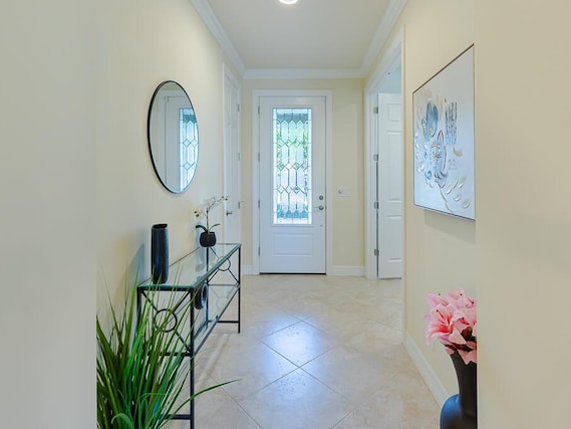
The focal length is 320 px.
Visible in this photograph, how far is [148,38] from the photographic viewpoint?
1.70 metres

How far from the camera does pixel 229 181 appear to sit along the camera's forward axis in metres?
3.47

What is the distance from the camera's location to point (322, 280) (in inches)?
157

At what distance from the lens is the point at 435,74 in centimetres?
174

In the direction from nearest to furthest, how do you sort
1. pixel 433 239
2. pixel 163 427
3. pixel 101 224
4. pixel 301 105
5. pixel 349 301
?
1. pixel 101 224
2. pixel 163 427
3. pixel 433 239
4. pixel 349 301
5. pixel 301 105

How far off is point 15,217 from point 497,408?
1202mm

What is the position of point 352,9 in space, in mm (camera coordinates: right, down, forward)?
(548, -1667, 2583)

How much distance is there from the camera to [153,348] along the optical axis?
45.7 inches

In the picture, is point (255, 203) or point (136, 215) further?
point (255, 203)

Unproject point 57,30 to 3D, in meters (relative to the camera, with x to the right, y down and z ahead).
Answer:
(-0.45, -0.36, 0.62)

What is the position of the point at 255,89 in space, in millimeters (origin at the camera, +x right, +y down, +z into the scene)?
(-389, -1609, 4107)

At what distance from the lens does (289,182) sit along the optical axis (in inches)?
165

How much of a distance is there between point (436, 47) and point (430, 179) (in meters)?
0.72

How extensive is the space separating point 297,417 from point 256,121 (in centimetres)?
340

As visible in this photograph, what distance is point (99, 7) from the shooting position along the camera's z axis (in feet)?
4.26

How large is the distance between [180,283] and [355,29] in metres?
2.71

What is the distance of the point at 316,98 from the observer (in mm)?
4100

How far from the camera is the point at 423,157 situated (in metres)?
1.90

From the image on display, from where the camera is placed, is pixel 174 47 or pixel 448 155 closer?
pixel 448 155

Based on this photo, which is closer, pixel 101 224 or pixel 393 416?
pixel 101 224

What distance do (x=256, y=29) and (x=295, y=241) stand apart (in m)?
2.48

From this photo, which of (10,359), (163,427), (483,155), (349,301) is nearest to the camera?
(10,359)

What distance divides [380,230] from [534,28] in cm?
339
